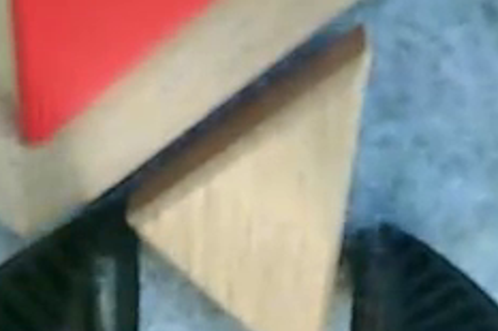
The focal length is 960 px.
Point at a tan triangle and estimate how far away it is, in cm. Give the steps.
Location: (246, 206)
Edges: (153, 176), (345, 206)
Size in pixels = sqrt((345 - 153)^2 + (206 - 176)^2) = 194 px
Actual size: about 2.2 cm
Depth = focal length * actual size / size in pixels = 960 * 2.2 / 194 = 10.9 cm
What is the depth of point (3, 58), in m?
0.10
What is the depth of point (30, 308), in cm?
10.0
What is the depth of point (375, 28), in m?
0.10
